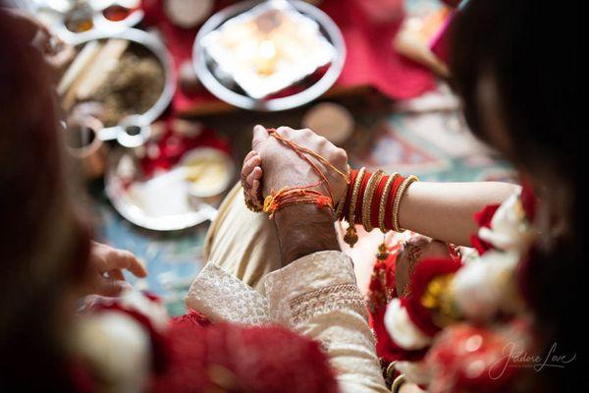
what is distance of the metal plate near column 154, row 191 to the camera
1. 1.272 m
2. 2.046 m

2

